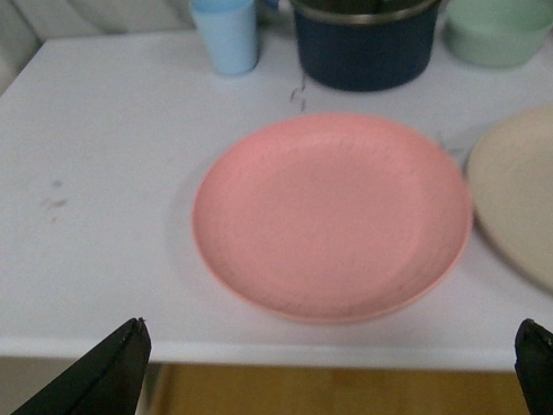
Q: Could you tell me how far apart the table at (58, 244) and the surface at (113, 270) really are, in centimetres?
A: 7 centimetres
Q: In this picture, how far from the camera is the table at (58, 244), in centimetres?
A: 42 centimetres
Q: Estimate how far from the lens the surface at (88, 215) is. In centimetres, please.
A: 44 centimetres
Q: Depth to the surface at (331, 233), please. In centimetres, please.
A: 39 centimetres
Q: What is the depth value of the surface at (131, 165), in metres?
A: 0.49 metres
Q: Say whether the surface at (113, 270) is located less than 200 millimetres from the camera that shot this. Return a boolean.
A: false
